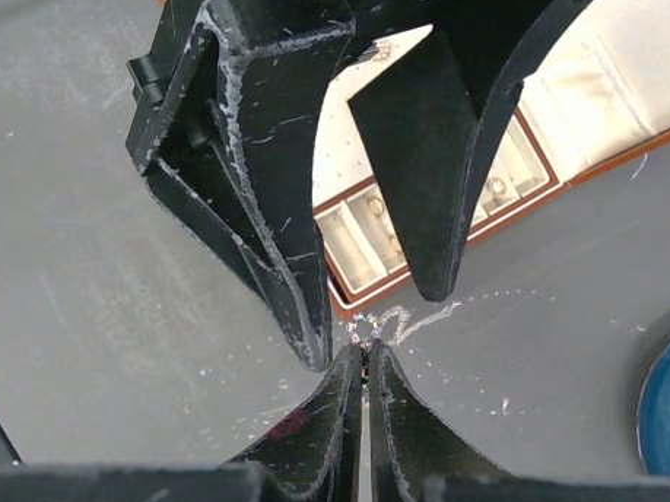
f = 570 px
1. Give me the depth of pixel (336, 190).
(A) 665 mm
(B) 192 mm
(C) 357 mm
C
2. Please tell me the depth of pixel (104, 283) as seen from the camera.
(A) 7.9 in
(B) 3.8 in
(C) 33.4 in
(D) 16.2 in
D
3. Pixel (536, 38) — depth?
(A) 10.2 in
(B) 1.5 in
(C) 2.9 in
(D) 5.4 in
D
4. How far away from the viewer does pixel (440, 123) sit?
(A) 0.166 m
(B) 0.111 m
A
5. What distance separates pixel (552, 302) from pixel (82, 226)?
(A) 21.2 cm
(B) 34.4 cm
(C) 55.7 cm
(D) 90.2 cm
B
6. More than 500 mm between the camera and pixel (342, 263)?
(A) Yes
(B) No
B
